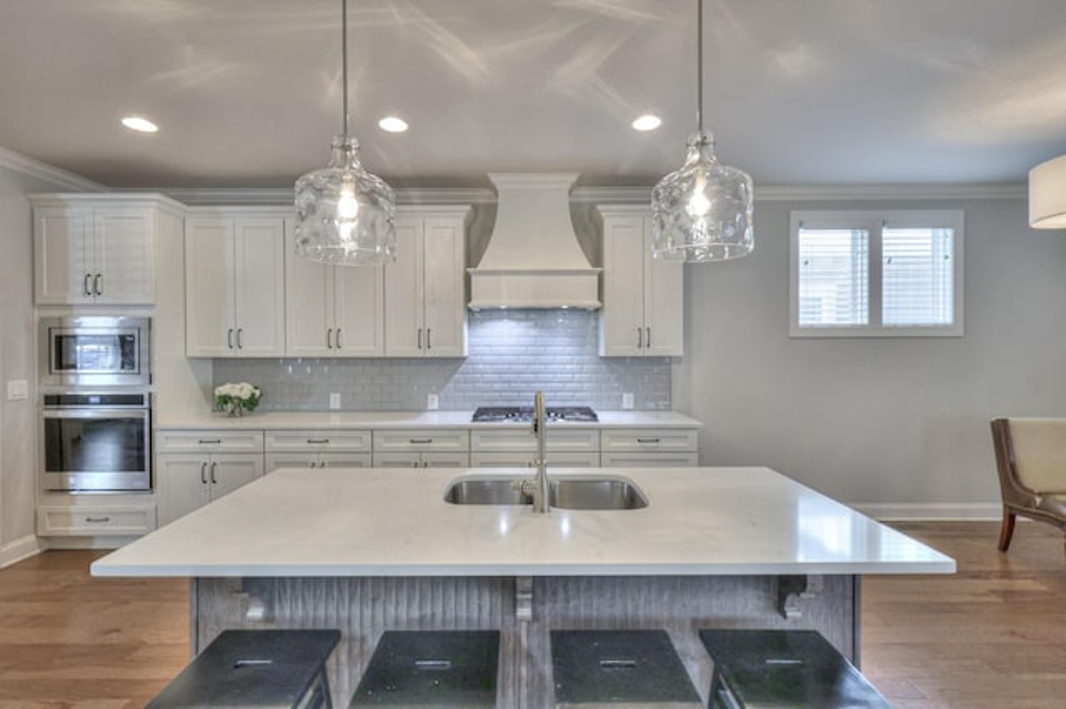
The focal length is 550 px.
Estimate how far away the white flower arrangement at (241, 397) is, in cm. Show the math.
Opposite edges: (213, 397), (262, 397)
Actual size ≈ 34.2 cm
Size in the image = 262 - 213 = 49 px
Depth = focal length · actual size / size in the image = 550 · 34.2 / 49 = 383.9 cm
